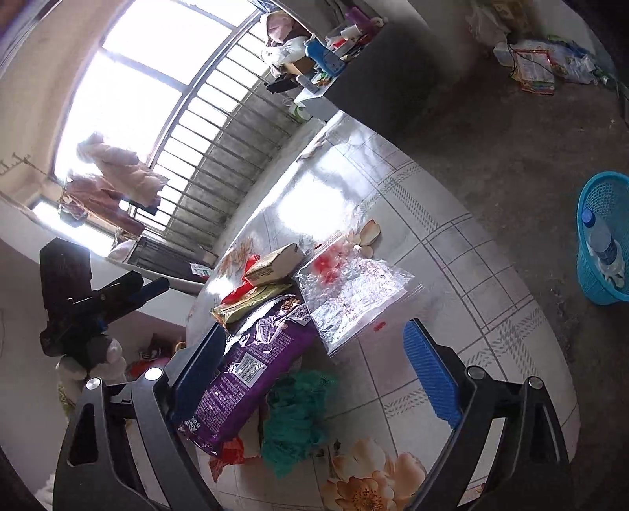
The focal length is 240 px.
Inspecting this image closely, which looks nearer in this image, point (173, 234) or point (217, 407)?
point (217, 407)

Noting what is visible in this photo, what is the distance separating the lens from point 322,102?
0.841 meters

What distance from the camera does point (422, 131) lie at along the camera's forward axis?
0.886 m

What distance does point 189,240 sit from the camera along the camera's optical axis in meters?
2.626

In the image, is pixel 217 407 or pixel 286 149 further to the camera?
pixel 286 149

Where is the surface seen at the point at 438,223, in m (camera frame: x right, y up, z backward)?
(0.111, 0.033, -0.192)

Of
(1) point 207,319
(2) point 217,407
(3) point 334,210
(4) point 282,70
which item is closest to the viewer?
(2) point 217,407

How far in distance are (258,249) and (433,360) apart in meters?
0.399

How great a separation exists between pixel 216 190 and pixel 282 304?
2.451m

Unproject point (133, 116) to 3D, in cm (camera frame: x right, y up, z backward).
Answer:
(-181.9, 146.4, -162.1)

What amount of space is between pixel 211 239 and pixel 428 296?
285.6 centimetres

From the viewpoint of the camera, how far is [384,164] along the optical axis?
0.273 meters

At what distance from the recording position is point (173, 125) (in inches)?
68.34

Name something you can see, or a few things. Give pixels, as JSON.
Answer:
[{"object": "bottle", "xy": [600, 238]}]

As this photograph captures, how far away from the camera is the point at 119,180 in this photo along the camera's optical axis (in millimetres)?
1342

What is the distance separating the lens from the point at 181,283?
1.564 meters

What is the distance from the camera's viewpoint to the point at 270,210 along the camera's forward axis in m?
0.463

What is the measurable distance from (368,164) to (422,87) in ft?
3.401
